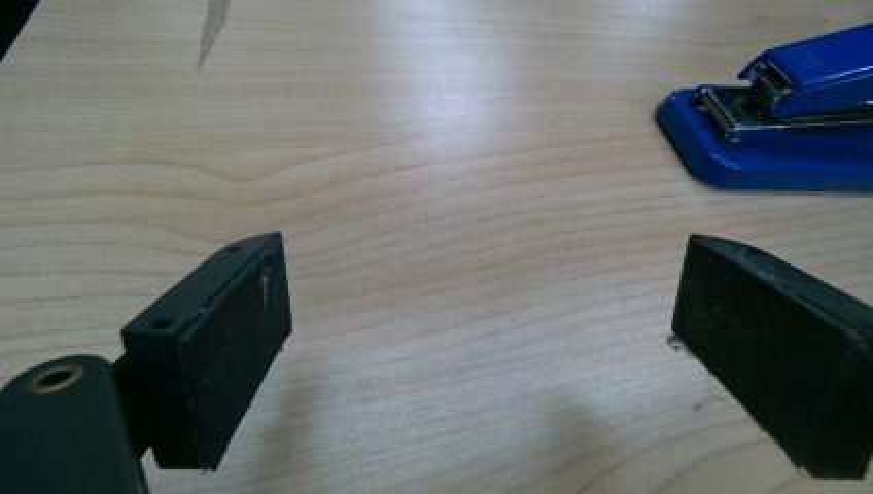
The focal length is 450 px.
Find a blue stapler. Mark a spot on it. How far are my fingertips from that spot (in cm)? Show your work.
Where the fingertips would meet: pixel (474, 276), depth ≈ 11.4 cm
Blue stapler: pixel (775, 134), depth ≈ 16.3 cm
Forward = object depth - fingertip depth = 16.3 - 11.4 = 4.9 cm
Right of the fingertips ≈ 11.5 cm
Down from the fingertips ≈ -4.9 cm
Distance = sqrt(forward^2 + right^2 + down^2) = sqrt(4.9^2 + 11.5^2 + (-4.9)^2) = 13.4 cm
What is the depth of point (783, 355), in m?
0.064
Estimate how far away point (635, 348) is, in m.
0.124
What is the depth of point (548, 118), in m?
0.183
